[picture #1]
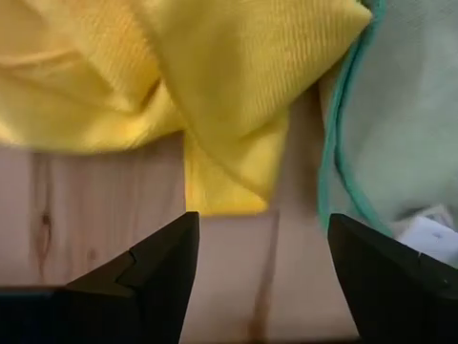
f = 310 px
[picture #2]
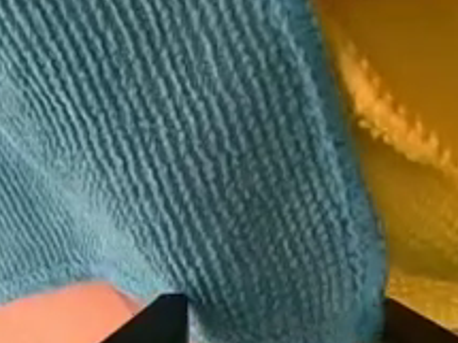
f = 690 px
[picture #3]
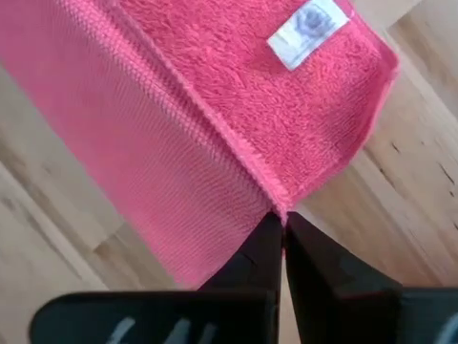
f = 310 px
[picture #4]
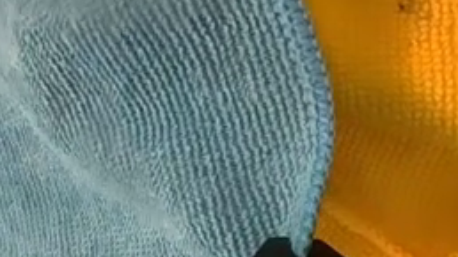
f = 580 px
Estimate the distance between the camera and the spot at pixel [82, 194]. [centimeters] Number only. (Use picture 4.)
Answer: 15.7
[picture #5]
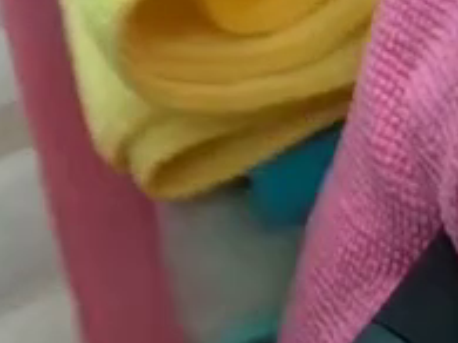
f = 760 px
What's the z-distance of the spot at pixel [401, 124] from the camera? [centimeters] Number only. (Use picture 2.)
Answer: 9.9
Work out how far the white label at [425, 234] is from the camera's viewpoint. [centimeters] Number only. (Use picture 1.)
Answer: 17.1
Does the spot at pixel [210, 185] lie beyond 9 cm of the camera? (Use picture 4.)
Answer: Yes
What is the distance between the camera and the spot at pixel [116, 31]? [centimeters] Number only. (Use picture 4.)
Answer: 13.3
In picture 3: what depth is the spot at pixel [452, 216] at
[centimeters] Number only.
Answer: 15.9
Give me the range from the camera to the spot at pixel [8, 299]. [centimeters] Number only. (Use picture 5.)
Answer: 22.8
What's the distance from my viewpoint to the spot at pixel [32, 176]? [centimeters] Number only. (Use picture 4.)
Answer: 16.2
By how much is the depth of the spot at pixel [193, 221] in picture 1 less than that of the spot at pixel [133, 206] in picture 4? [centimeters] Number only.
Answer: 4.9
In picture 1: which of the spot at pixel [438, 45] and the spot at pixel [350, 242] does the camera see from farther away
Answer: spot at pixel [438, 45]
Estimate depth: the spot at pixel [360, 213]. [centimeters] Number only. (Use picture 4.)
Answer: 12.2
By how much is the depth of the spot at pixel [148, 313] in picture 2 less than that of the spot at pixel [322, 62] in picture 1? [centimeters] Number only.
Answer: 3.4
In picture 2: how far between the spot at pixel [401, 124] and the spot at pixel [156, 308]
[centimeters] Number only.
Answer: 4.3
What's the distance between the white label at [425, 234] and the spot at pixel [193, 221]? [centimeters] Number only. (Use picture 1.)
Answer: 14.6
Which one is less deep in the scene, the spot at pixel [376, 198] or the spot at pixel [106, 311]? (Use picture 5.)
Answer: spot at pixel [376, 198]
